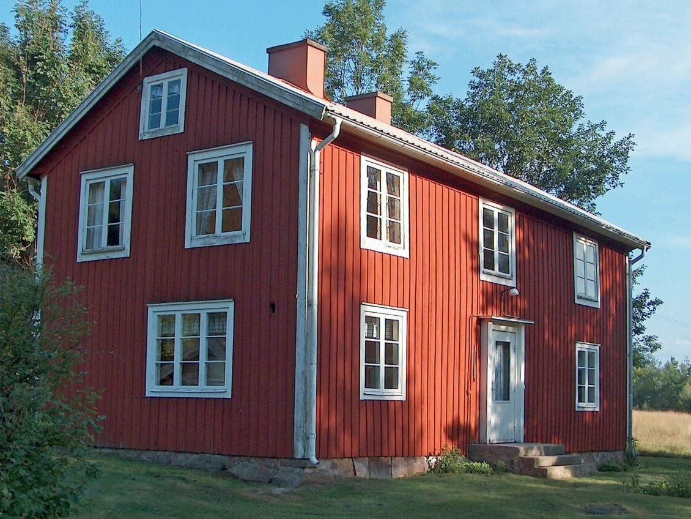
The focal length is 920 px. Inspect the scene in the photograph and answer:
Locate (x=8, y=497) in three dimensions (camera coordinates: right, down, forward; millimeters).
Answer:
(-2490, 1762, 6838)

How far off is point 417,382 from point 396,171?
3.77 m

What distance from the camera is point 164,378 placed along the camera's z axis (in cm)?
1565

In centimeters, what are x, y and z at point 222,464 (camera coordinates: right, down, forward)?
(-195, 324, 1462)

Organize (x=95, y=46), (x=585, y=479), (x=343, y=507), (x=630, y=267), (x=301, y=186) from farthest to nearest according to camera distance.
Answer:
(x=95, y=46), (x=630, y=267), (x=585, y=479), (x=301, y=186), (x=343, y=507)

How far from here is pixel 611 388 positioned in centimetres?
2344

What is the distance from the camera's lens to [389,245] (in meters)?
16.0

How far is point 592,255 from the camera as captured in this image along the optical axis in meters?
23.2

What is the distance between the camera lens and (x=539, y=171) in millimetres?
37066

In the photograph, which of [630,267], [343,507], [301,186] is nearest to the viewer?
[343,507]

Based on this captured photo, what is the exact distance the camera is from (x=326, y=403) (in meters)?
14.4

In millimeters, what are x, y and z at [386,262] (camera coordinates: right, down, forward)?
(713, 48, 15916)

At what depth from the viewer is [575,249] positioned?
22185mm

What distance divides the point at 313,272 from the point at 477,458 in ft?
18.5

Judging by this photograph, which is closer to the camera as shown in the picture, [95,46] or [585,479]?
[585,479]

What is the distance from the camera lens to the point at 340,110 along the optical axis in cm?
1539

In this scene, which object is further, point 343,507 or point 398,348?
point 398,348

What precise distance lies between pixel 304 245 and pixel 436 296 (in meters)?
3.73

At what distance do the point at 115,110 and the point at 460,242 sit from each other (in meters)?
7.01

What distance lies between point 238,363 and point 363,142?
4.24 m

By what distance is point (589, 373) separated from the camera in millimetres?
22639

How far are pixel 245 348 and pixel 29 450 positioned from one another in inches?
302
